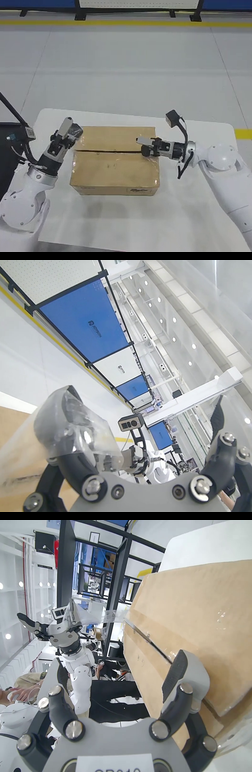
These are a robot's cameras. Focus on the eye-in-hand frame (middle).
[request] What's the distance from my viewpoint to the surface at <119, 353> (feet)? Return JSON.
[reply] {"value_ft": 11.1}
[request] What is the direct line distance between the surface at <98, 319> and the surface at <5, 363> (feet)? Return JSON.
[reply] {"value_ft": 5.3}
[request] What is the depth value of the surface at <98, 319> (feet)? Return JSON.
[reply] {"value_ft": 8.3}
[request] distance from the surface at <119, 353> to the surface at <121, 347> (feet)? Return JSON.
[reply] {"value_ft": 0.6}
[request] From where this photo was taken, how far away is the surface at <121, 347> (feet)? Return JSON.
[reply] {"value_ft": 10.6}
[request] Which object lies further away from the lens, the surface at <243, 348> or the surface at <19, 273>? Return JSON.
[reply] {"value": "surface at <243, 348>"}
